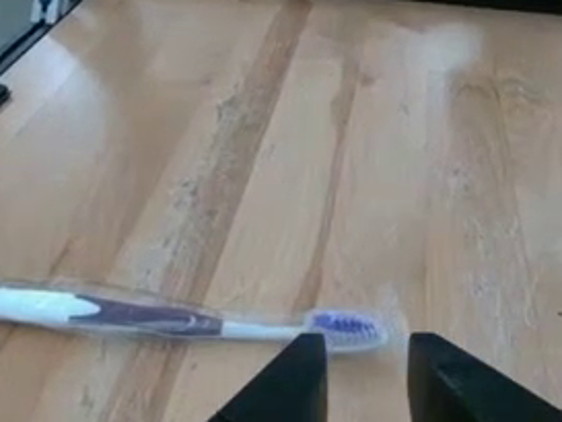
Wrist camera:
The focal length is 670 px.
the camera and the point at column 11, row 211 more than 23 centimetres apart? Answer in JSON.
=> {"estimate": true}
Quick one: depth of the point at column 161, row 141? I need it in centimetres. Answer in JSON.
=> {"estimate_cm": 39}
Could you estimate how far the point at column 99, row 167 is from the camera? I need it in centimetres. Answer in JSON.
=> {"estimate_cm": 36}
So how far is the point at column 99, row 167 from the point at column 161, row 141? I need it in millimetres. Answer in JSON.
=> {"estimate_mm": 40}
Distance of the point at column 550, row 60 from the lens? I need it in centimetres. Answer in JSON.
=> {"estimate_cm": 48}
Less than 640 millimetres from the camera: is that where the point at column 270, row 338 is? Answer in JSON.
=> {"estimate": true}
